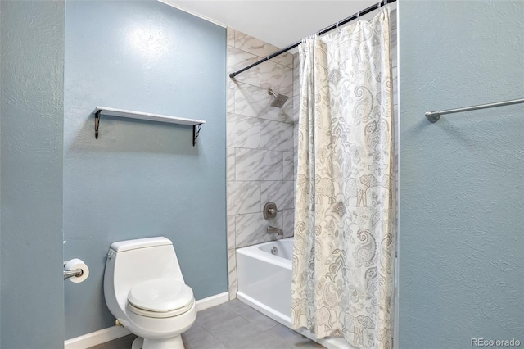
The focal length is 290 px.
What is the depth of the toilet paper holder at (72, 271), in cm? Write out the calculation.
Edge pixels: (63, 271), (83, 271)
Actual size: about 6.4 cm
Size in pixels = 83 - 63 = 20 px
Distance from the camera = focal length * actual size / size in pixels = 290 * 6.4 / 20 = 92.8 cm
